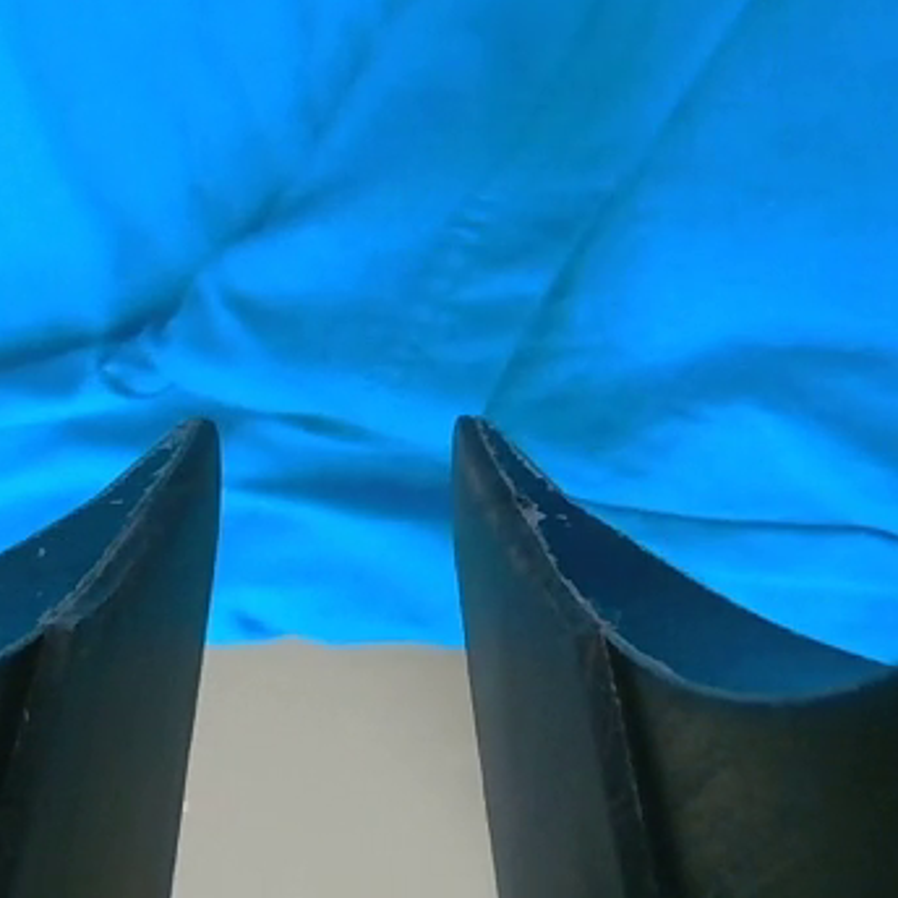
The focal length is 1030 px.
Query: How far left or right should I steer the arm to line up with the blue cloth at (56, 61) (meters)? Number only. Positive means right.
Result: -0.059
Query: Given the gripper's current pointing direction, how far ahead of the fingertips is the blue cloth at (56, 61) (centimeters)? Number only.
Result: 9.2
